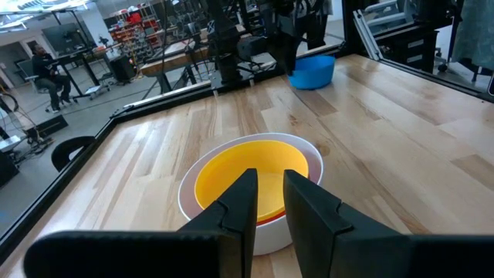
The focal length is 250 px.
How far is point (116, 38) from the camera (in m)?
3.454
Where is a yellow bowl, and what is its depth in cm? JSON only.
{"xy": [268, 155], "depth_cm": 30.6}
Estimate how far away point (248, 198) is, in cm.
7.7
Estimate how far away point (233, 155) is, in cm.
31.1
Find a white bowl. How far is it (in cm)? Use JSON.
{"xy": [273, 239], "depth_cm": 22.8}
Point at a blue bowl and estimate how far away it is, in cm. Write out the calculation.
Position in the image: (311, 77)
Edge pixels: (292, 72), (333, 72)
Size in the image = 333 - 292 = 41 px
Real size: about 9.0 cm
Distance = focal length * real size / size in the image = 250 * 9.0 / 41 = 54.9 cm
